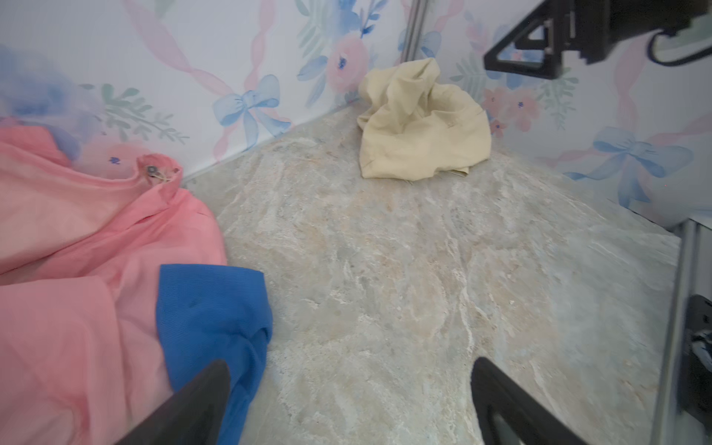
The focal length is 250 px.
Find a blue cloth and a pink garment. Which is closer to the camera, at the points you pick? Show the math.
Blue cloth: at (213, 314), depth: about 27.3 cm
Pink garment: at (82, 368), depth: about 19.8 cm
Compare the depths: 19.8 < 27.3
Answer: pink garment
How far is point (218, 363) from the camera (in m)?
0.088
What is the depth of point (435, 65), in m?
0.561
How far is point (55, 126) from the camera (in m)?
0.324
